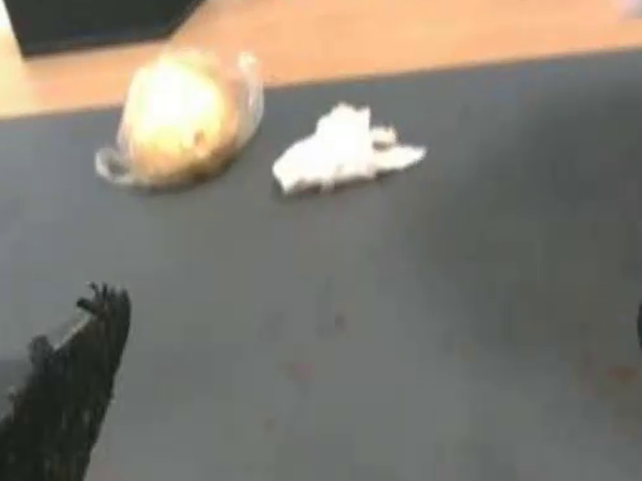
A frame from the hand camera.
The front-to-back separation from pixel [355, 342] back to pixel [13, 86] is 0.385m.
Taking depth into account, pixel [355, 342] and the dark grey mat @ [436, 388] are 0.047m apart.
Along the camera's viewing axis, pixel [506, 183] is 0.372m out.
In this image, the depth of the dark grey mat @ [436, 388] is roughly 0.275m.
